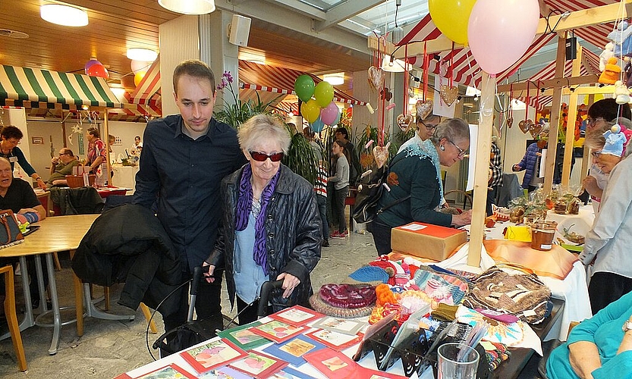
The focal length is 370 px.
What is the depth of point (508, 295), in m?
1.506
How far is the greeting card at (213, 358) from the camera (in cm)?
112.3
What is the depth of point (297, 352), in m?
1.158
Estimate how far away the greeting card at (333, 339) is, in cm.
122.8
